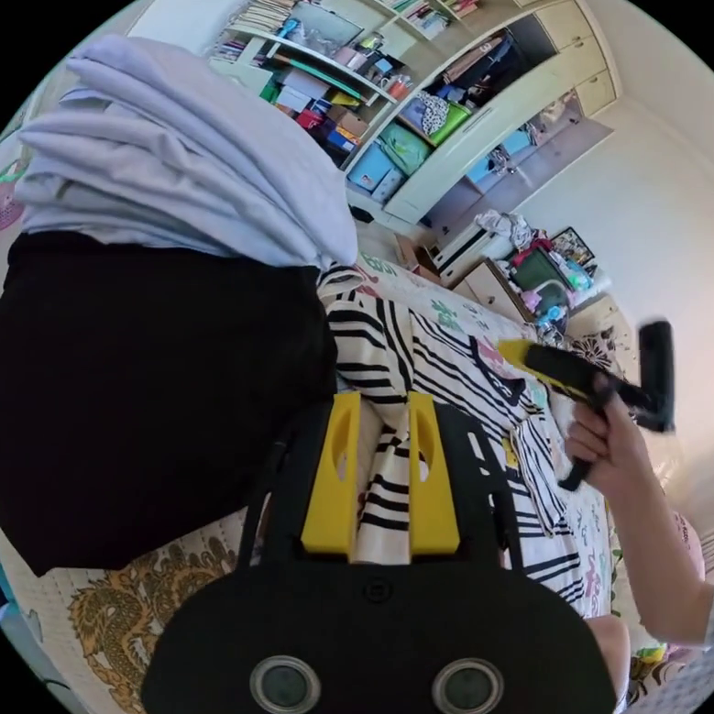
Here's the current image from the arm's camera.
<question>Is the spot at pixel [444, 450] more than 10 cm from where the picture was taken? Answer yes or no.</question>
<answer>No</answer>
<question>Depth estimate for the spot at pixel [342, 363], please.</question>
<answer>23.5 cm</answer>
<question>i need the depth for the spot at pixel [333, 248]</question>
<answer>19.7 cm</answer>
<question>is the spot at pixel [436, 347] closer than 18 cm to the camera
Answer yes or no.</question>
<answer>No</answer>
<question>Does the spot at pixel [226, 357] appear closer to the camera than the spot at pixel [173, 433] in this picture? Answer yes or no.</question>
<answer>No</answer>
